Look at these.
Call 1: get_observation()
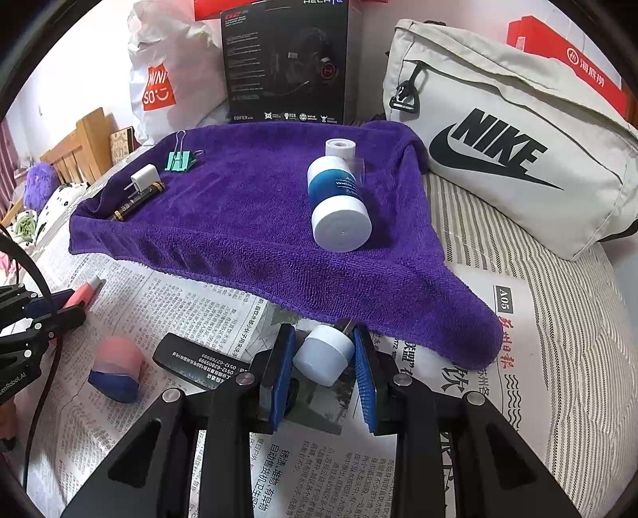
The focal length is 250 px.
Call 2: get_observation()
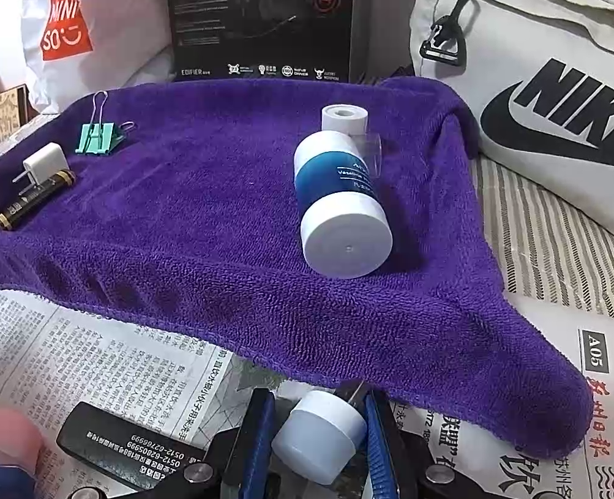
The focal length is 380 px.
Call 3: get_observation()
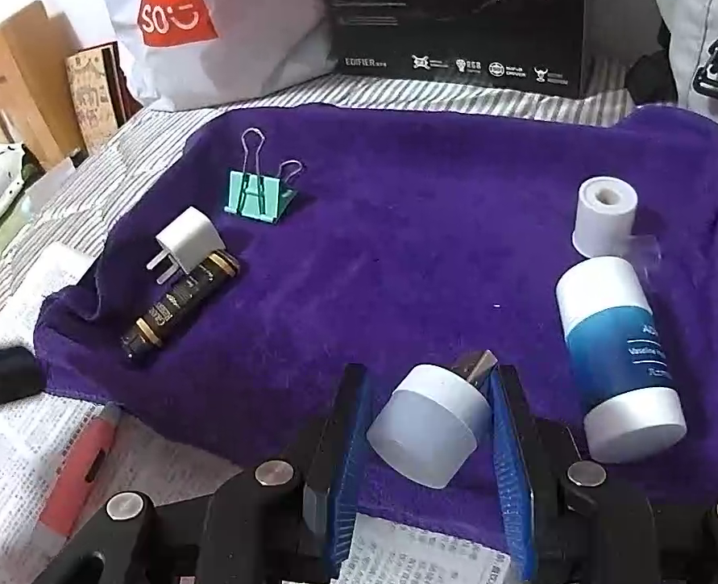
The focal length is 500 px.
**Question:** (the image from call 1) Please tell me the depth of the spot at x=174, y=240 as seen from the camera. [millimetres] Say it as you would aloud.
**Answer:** One hundred twenty-six millimetres.

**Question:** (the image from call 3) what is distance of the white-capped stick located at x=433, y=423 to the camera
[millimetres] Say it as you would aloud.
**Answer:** One hundred five millimetres.

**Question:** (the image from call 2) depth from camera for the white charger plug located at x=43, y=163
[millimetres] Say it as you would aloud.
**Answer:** Two hundred twenty-seven millimetres.

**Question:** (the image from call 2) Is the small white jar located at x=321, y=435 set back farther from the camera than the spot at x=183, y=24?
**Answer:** No.

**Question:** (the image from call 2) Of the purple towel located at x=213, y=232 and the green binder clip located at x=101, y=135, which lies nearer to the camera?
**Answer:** The purple towel.

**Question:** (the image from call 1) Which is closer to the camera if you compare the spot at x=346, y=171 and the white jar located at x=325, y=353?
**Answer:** The white jar located at x=325, y=353.

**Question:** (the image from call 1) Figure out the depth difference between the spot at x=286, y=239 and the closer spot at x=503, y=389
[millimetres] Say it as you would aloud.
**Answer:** Seventy-one millimetres.

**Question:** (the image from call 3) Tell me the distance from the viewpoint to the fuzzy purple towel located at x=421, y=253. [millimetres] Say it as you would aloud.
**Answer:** Two hundred fifty-one millimetres.

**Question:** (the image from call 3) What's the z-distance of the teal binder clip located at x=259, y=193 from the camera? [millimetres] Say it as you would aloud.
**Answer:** Two hundred ninety millimetres.

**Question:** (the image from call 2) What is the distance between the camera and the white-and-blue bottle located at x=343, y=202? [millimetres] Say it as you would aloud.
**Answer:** One hundred forty-two millimetres.

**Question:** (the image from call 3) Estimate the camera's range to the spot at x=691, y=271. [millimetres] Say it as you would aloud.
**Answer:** Two hundred one millimetres.

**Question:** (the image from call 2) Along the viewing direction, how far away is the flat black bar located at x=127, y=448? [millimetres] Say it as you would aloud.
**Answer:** Ninety-eight millimetres.

